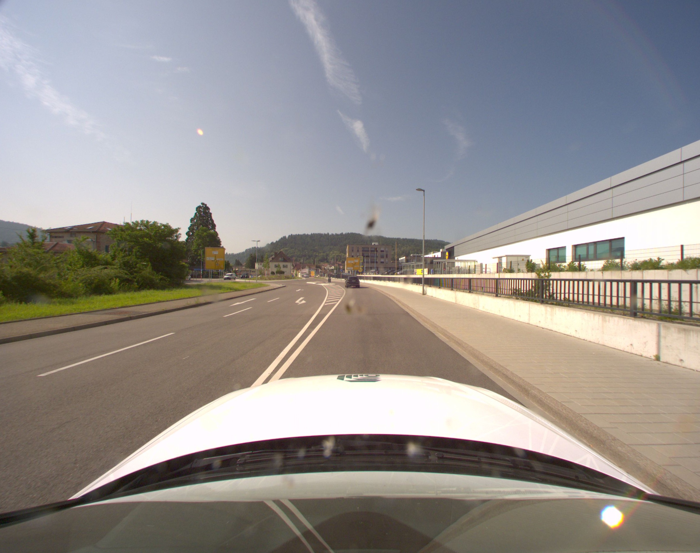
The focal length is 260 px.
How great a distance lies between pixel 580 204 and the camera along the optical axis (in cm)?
2166

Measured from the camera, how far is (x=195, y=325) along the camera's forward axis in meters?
8.49

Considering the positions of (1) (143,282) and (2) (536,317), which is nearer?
(2) (536,317)

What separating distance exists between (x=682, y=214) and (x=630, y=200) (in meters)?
3.20

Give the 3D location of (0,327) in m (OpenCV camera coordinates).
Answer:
(-10.20, 1.49, 7.53)

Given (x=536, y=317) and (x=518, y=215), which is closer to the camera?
(x=536, y=317)

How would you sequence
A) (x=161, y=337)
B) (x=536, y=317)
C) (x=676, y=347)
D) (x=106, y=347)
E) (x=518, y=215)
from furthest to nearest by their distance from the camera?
1. (x=518, y=215)
2. (x=536, y=317)
3. (x=161, y=337)
4. (x=106, y=347)
5. (x=676, y=347)

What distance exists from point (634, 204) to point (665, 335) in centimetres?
1936

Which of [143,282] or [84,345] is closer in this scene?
[84,345]

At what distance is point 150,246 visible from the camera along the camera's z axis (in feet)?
79.0

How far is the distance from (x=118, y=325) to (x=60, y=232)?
5735cm

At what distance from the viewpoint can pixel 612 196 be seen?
61.8 ft

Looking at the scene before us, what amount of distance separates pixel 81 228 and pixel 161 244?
38.2m

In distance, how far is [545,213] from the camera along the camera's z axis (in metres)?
25.9

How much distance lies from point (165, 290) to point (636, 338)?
28558 mm

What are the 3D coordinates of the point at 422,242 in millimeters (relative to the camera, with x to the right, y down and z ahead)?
(5188, -2448, 19999)

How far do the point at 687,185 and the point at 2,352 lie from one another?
28.1 metres

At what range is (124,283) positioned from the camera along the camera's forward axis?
19444 mm

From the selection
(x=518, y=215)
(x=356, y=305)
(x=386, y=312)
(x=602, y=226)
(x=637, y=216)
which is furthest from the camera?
(x=518, y=215)

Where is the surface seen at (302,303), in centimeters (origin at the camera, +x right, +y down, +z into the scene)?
(-302, 165, 1512)

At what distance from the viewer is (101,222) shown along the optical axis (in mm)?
50105

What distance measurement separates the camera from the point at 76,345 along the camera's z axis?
622 centimetres

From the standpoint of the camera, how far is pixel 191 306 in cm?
1407
